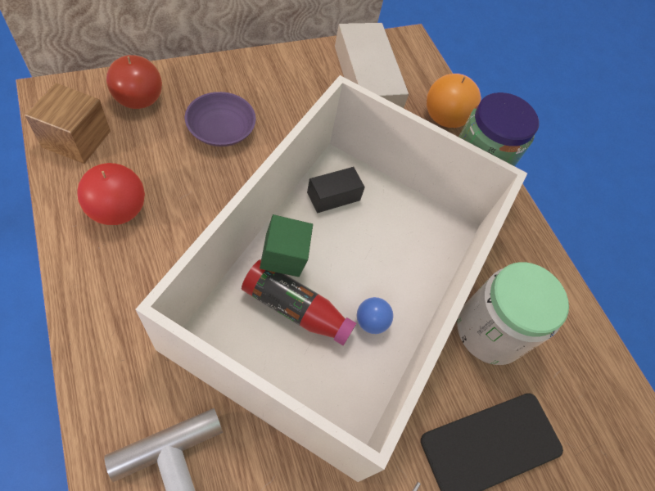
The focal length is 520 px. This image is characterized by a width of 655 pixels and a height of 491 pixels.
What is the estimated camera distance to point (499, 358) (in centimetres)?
59.4

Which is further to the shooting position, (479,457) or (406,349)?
(406,349)

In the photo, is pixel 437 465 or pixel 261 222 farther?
pixel 261 222

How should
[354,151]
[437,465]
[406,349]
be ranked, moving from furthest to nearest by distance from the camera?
1. [354,151]
2. [406,349]
3. [437,465]

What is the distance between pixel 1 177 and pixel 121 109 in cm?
103.8

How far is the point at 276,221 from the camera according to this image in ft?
1.866

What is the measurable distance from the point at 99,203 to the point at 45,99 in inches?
6.76

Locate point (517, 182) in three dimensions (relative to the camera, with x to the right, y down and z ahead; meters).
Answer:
(0.223, -0.073, 0.605)

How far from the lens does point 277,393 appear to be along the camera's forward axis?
0.450m

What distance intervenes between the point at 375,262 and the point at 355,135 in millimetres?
179

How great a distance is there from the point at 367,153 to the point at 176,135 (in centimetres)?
26.8

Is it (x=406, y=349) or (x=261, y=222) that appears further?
(x=261, y=222)

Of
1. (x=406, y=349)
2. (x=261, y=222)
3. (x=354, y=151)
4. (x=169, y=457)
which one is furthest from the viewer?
(x=354, y=151)

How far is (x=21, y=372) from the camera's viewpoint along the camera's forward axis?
1.269 m

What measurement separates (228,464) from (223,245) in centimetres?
22.7

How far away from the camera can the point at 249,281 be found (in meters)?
0.586

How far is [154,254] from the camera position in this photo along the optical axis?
24.78 inches

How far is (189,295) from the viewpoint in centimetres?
55.0

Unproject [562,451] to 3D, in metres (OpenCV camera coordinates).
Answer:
(0.261, 0.228, 0.572)

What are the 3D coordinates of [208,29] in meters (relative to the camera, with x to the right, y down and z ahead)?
(-0.222, -0.402, 0.961)

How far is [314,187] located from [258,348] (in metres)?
0.216

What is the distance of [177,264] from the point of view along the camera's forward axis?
497mm

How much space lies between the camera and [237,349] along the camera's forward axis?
0.583 m
